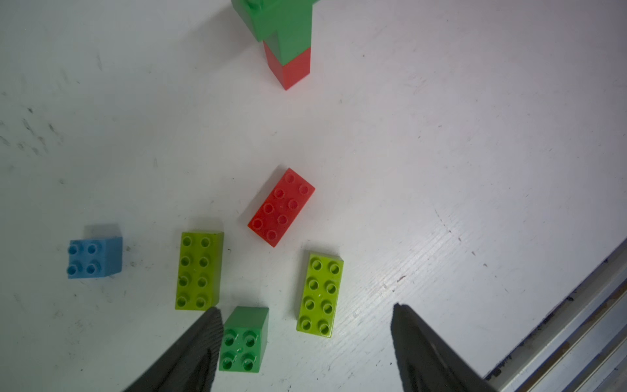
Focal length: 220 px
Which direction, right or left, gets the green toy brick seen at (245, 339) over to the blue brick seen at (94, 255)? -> left
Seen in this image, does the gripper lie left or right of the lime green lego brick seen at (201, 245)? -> right
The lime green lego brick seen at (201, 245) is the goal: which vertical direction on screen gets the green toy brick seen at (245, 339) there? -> up
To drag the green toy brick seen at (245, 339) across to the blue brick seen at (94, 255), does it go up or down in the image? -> up
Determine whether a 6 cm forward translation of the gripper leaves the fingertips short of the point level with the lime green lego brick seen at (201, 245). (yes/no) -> yes
